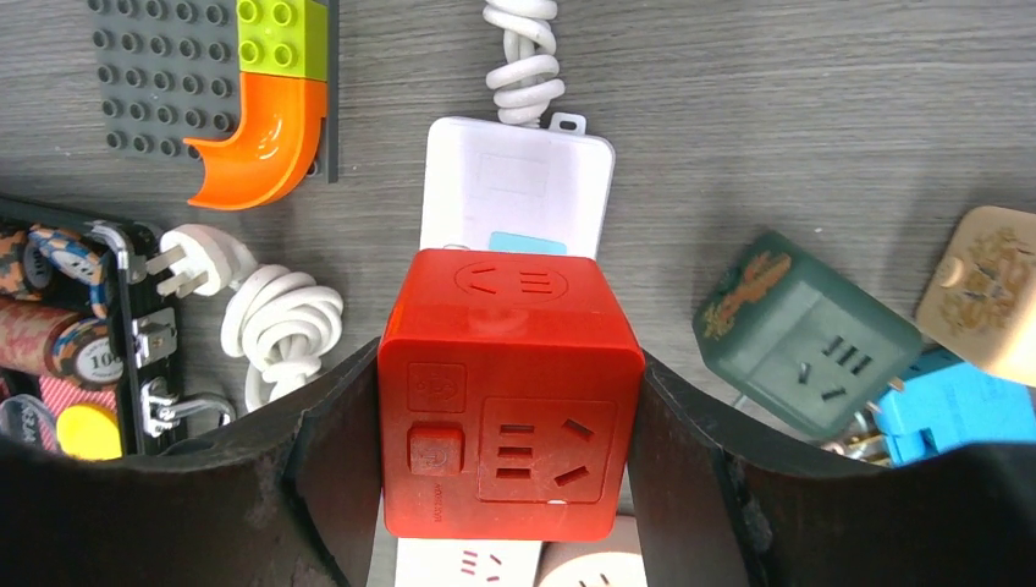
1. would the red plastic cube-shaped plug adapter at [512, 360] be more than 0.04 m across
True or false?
True.
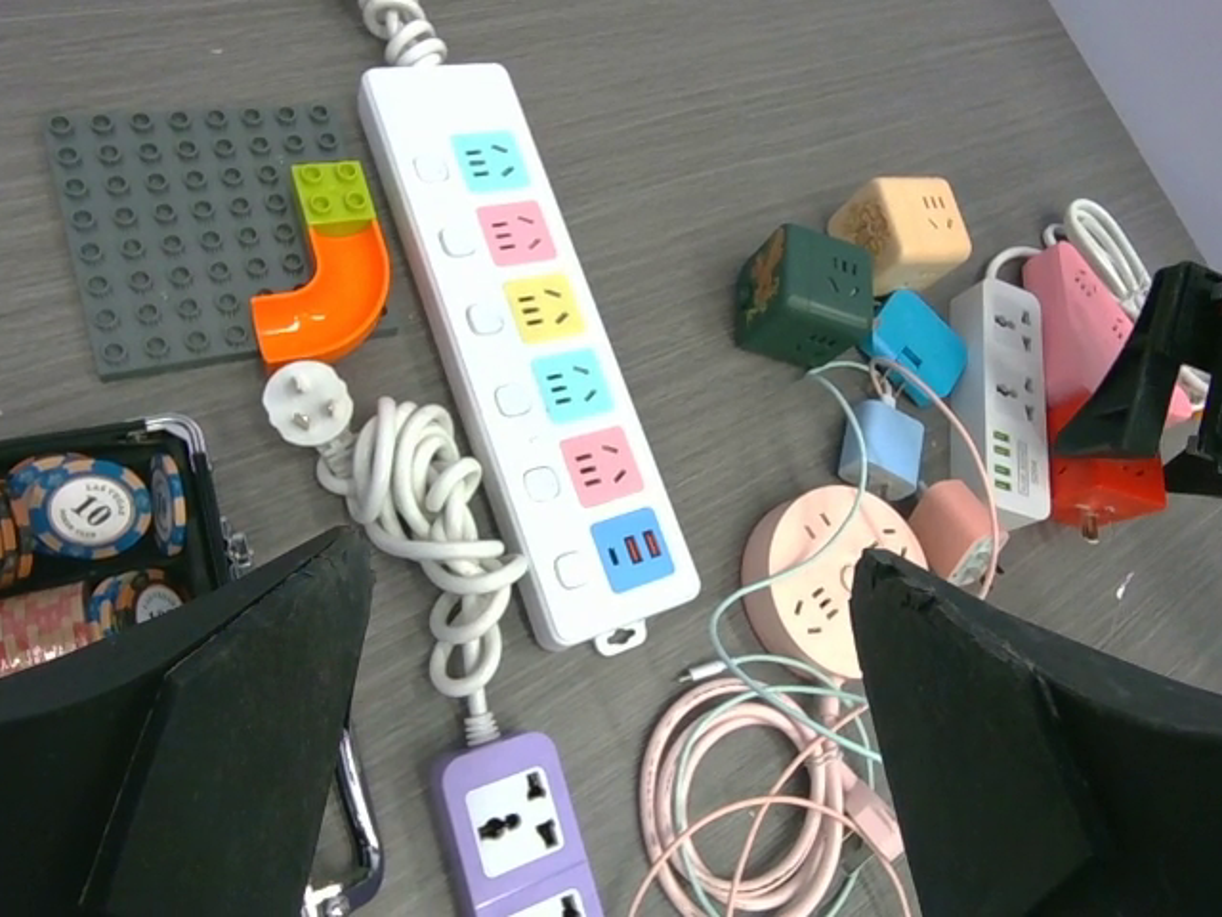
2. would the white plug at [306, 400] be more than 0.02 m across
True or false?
True.
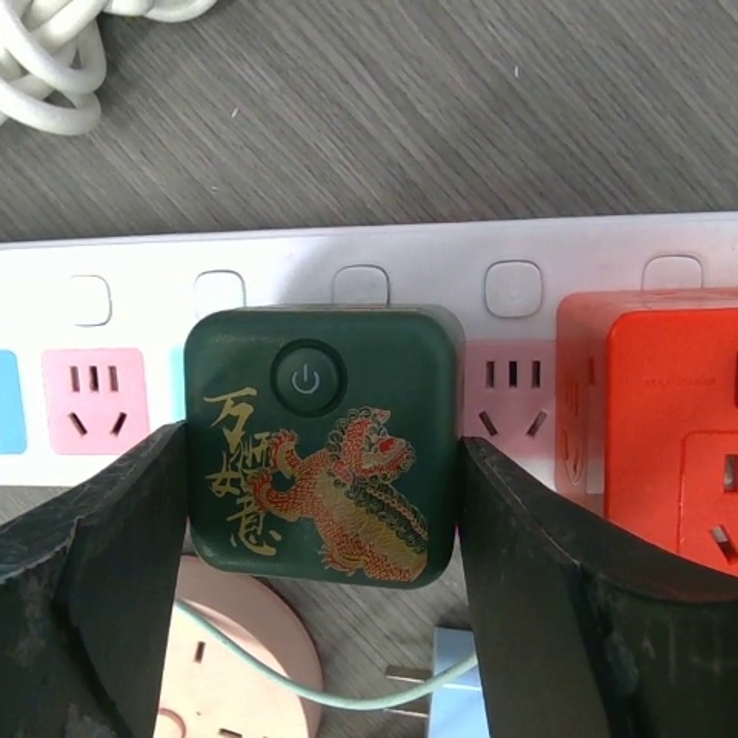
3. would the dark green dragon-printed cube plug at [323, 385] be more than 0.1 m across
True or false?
False.
